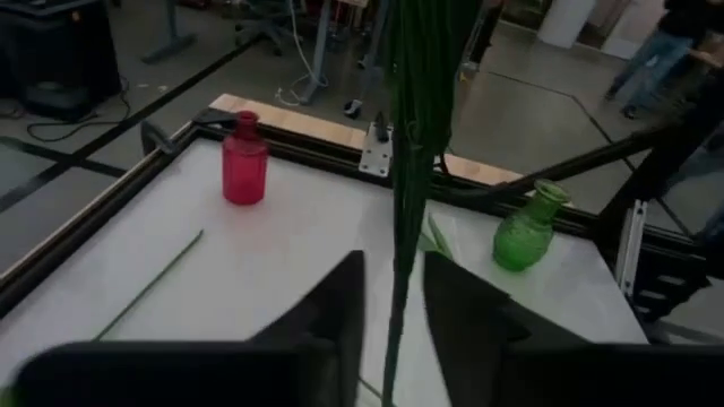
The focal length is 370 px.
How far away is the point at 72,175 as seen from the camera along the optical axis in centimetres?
165.2

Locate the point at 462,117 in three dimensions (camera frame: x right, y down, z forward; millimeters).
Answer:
(834, -770, 3129)

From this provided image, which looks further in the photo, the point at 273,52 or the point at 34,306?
the point at 273,52

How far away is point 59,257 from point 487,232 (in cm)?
57.2

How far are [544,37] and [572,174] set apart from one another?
591.8 cm

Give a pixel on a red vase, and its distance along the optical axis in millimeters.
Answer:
[244,164], 471 millimeters

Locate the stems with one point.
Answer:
[408,170]

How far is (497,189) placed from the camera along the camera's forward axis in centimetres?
62.8

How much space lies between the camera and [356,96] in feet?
9.956

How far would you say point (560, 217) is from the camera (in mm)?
674

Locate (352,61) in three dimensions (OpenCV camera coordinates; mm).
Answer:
(-123, -1472, 3700)

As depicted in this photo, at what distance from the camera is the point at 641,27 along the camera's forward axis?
508.2 centimetres

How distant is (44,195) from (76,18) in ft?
3.131

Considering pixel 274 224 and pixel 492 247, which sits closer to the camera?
pixel 274 224

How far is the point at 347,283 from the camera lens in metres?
0.082

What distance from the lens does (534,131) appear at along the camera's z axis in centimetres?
322.9

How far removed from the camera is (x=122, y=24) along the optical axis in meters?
3.126

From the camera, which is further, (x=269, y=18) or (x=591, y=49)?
(x=591, y=49)

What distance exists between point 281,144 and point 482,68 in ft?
14.373
